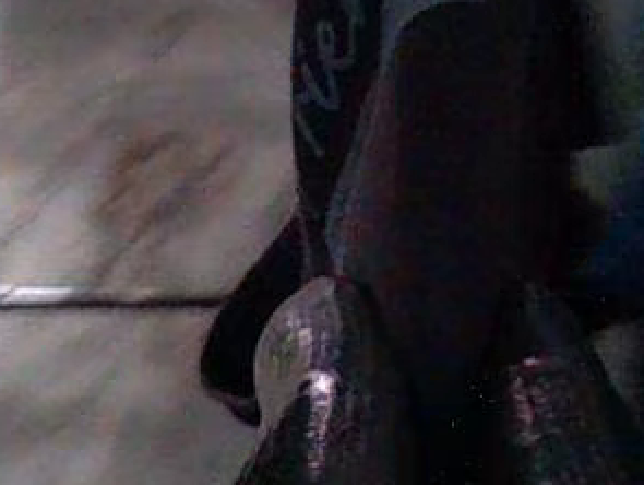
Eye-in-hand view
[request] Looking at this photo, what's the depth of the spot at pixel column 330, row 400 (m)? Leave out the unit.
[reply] 0.067
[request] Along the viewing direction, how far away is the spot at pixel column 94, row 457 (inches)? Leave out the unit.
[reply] 32.6
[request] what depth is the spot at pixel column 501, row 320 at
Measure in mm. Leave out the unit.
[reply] 76
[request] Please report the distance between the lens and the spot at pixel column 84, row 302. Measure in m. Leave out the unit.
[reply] 0.903
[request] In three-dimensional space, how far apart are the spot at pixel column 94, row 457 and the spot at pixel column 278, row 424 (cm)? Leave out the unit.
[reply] 80.9
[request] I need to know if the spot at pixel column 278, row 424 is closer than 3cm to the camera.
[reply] no
